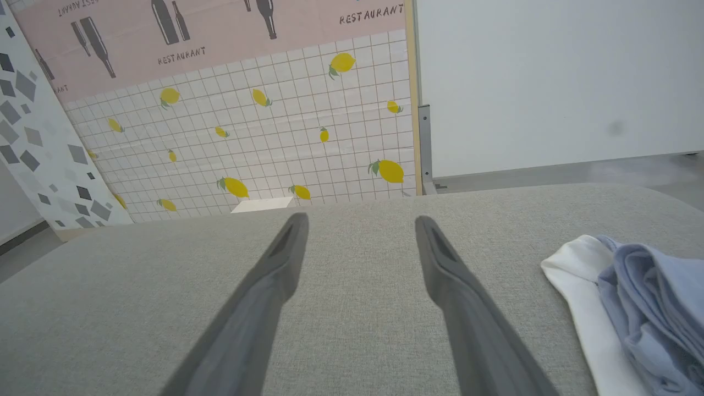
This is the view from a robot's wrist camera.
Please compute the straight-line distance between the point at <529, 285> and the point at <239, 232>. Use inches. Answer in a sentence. That's roughly 14.6 inches.
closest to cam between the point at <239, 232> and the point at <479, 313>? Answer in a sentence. The point at <479, 313> sits closer.
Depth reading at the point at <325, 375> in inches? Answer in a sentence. The camera is 7.8 inches from the point at <325, 375>.
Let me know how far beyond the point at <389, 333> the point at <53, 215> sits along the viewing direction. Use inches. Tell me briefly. About 41.8 inches.
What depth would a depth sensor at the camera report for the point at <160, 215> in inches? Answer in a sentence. I'd estimate 46.2 inches.
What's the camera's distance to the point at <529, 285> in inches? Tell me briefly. Depth: 9.4 inches.
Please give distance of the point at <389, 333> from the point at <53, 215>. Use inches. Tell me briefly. About 72.9 inches apart.
